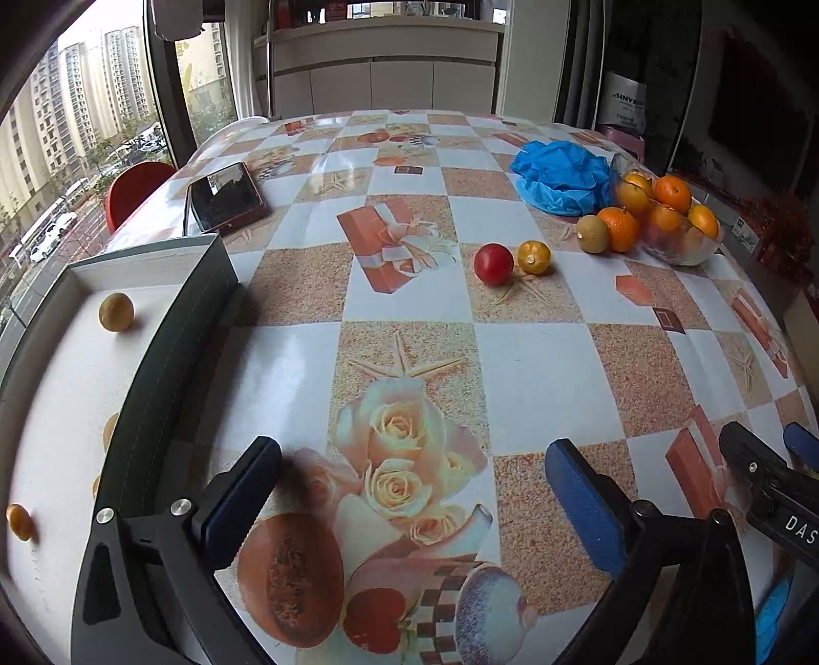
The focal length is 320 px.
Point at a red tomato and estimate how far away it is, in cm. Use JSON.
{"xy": [493, 264], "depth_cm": 15.5}
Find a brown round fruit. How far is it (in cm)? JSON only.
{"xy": [593, 231], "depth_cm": 17.4}
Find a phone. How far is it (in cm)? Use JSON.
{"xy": [223, 201], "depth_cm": 22.3}
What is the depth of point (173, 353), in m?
0.117
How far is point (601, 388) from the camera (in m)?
0.129
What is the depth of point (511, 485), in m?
0.106
